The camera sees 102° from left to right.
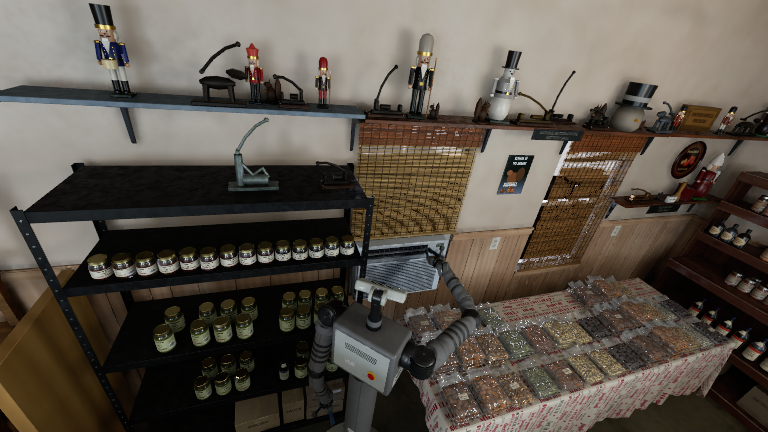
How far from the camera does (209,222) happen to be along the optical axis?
66.52 inches

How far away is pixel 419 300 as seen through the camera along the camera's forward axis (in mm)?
2544

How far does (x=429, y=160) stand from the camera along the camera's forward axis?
6.216 feet

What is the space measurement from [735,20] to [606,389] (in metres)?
2.589

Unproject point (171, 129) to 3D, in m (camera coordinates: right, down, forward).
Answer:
(-0.961, -0.391, 1.420)

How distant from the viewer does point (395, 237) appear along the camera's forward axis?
6.878 feet

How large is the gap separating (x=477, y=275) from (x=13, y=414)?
103.35 inches

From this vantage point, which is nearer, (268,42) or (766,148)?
(268,42)

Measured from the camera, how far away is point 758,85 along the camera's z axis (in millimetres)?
2524

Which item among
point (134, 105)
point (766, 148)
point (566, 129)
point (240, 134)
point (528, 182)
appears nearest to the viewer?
point (134, 105)

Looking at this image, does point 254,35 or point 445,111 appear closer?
point 254,35

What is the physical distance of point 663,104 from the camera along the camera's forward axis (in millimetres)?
2301

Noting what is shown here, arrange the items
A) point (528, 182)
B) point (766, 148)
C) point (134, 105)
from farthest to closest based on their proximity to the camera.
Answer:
point (766, 148) > point (528, 182) > point (134, 105)

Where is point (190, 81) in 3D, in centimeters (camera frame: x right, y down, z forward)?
(-83.4, -57.9, 135.3)

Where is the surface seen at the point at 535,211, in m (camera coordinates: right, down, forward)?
(1.183, -0.035, 2.451)

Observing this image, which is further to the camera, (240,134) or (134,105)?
(240,134)

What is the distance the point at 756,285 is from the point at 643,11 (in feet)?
8.192

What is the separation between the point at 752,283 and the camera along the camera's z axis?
2.576m

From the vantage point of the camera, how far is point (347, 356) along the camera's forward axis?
140.9cm

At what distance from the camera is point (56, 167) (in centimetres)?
135.8

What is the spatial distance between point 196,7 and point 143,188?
29.30 inches

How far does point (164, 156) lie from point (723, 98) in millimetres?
3885

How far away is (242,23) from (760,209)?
3.943m
